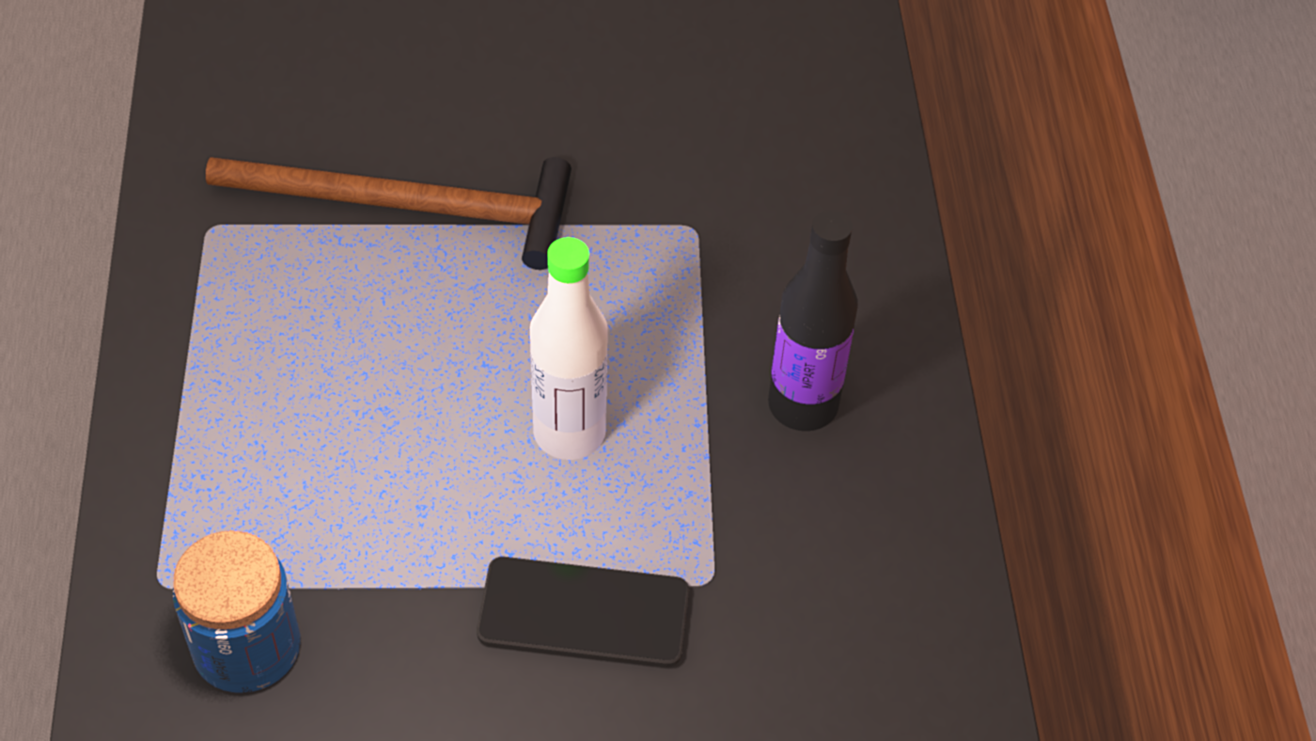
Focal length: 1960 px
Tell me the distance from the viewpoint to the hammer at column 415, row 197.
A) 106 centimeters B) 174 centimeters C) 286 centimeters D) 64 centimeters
B)
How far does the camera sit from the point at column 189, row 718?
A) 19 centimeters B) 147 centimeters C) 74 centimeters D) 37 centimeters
B)
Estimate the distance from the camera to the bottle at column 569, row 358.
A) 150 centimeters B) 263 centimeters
A)
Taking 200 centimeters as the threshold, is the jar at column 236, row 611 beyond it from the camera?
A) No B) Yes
A)
